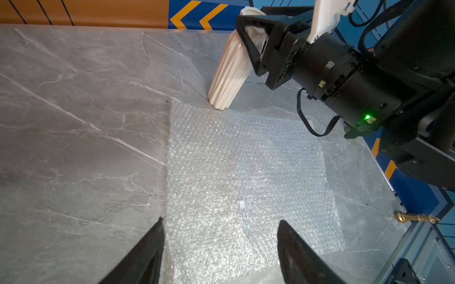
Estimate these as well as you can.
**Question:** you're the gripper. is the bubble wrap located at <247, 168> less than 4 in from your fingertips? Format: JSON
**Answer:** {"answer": false}

